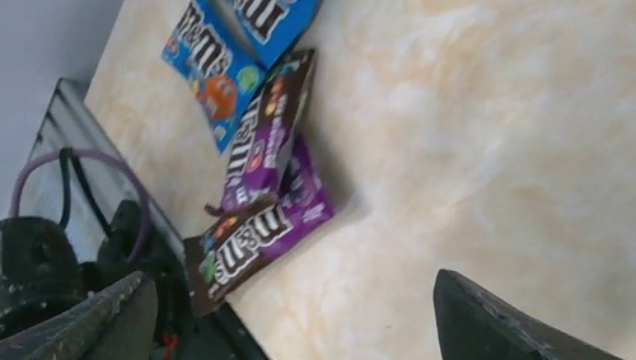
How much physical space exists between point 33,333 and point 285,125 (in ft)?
0.793

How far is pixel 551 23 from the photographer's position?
262mm

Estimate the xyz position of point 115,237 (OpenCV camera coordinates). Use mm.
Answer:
(-170, 48, 454)

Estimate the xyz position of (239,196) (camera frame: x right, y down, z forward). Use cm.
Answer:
(-4.6, 1.0, 32.3)

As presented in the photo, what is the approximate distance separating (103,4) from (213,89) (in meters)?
0.270

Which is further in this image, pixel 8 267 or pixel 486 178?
pixel 8 267

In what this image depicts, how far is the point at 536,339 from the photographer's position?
0.095 m

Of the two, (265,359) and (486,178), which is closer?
(486,178)

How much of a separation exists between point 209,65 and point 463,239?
21.6 centimetres

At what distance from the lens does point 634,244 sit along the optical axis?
8.92 inches

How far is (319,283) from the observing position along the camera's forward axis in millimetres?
332

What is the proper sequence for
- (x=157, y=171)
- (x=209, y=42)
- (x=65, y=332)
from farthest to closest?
(x=157, y=171) → (x=209, y=42) → (x=65, y=332)

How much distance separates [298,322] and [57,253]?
5.97 inches

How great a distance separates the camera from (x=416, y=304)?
0.946ft

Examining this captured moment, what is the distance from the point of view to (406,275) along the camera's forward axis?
29.5 centimetres

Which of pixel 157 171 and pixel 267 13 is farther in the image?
pixel 157 171

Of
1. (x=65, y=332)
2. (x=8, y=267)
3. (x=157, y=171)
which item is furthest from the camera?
(x=157, y=171)

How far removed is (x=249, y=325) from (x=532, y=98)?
8.91 inches

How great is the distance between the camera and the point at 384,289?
0.991ft

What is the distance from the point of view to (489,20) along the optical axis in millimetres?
282

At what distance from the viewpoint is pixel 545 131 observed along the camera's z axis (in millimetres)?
257

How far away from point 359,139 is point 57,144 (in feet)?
1.294

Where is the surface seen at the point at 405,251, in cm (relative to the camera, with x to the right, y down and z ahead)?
(4.7, 3.9, 29.7)
